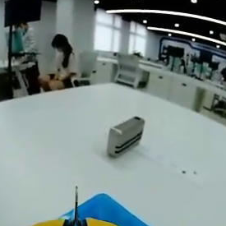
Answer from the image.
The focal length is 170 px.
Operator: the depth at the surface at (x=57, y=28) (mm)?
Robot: 3909 millimeters
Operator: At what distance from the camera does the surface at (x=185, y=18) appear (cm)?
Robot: 469.3 centimeters
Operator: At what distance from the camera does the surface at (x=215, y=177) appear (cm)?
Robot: 36.9 centimeters
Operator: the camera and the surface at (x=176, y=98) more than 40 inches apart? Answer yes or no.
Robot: Yes
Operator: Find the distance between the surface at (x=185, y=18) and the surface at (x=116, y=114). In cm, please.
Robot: 564.8 centimeters
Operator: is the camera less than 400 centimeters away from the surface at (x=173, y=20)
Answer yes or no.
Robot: No
